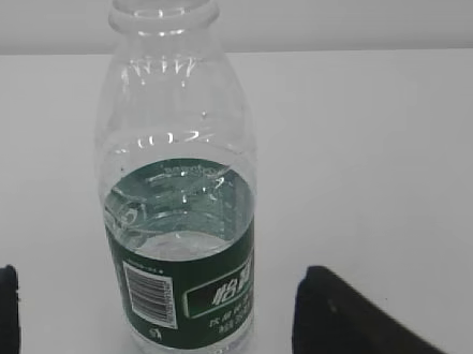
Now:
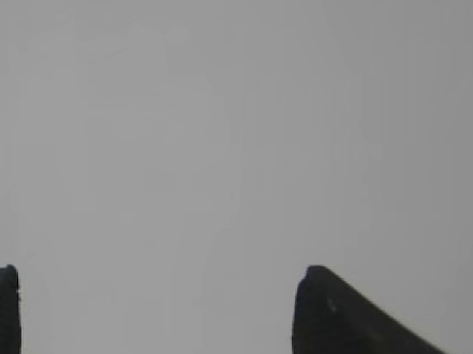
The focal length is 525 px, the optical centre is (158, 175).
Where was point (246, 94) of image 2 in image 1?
out of view
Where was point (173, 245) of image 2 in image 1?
out of view
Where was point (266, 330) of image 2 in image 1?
out of view
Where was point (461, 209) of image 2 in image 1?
out of view
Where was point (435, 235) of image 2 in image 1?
out of view
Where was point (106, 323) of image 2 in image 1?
out of view
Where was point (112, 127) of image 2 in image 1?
out of view
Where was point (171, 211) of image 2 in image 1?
out of view
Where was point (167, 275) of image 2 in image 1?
out of view
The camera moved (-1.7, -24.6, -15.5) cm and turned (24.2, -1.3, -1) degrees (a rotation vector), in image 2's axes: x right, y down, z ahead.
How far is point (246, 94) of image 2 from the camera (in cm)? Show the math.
In image 1: out of view, so can't triangulate
Depth by eye ≈ 55.5 cm
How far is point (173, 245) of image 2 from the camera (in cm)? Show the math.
In image 1: out of view, so can't triangulate
Depth by eye ≈ 59.5 cm
